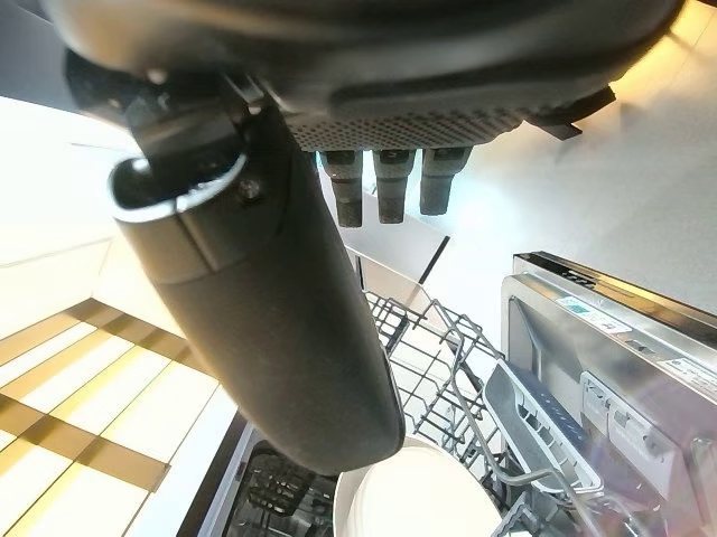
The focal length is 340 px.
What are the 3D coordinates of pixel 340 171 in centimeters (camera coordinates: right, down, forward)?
(-0.7, -4.4, 13.9)

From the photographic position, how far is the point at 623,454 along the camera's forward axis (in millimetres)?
303

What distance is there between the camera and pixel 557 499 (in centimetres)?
26.1

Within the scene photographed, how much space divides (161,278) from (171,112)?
25mm

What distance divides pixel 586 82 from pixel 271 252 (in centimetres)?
5.7

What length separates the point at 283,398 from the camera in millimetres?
69

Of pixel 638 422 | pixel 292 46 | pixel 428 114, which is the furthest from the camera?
pixel 638 422

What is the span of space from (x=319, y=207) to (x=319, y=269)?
0.037ft

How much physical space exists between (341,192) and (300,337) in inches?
4.10

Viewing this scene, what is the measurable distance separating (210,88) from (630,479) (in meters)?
0.401

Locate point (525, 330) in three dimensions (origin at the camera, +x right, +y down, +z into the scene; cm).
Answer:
(23.6, 7.1, 47.8)

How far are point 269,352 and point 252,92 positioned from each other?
4.4 centimetres

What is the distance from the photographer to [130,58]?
0.147ft

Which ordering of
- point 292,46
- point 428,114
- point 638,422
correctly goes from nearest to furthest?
point 292,46 → point 428,114 → point 638,422

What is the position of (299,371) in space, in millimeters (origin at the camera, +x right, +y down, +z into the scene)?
(-11, 18, 66)

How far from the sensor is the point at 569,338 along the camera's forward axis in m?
0.390

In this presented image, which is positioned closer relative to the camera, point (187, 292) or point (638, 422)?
point (187, 292)

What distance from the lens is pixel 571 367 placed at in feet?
1.259

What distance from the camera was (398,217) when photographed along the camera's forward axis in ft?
0.555

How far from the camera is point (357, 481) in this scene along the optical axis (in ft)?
1.255

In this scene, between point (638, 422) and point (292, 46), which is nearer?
point (292, 46)

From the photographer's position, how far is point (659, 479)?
26.7 centimetres

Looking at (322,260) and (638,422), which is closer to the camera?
(322,260)
